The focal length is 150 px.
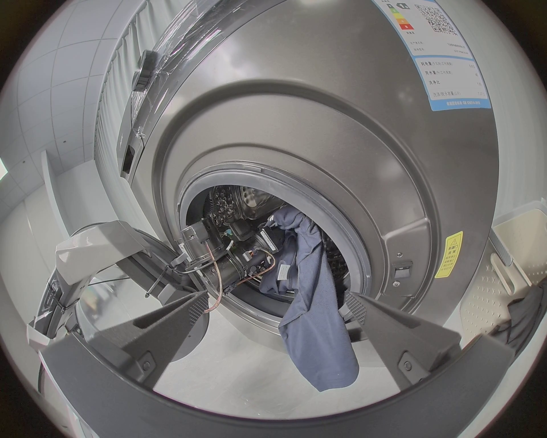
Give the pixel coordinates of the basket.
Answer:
(513, 251)

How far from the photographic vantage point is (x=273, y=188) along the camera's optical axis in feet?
0.427

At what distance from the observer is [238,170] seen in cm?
13.6

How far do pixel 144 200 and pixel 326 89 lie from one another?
1.264 ft

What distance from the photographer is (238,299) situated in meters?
0.315

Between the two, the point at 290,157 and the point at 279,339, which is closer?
the point at 290,157

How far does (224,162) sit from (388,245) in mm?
176

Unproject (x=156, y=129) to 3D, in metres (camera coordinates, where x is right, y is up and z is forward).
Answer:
(-0.156, 0.118, 0.144)

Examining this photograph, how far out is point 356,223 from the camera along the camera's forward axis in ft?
0.388

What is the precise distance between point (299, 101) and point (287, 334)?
340mm

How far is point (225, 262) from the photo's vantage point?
0.220m

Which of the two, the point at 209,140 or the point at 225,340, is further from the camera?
the point at 225,340

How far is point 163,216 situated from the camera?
26.8cm

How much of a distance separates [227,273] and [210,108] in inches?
8.56

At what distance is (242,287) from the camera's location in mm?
342

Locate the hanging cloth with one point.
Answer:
(320, 331)

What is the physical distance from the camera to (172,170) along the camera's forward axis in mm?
186

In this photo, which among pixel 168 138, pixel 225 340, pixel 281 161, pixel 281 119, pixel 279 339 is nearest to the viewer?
pixel 281 119

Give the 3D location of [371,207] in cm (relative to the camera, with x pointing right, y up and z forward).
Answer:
(7.8, 0.9, 10.6)

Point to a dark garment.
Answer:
(524, 314)
